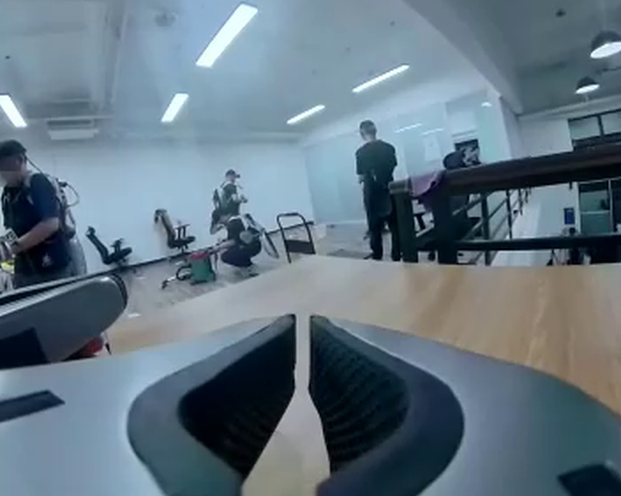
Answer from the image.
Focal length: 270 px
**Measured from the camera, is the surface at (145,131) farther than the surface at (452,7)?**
yes

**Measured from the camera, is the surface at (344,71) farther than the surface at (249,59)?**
yes

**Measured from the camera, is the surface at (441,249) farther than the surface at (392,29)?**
no

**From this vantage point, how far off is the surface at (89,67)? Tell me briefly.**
Close to 2.80 meters.

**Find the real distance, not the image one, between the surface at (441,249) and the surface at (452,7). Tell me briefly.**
Straight line: 1.92 meters.

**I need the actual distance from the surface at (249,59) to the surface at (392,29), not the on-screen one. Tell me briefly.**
They're about 2.66 meters apart.

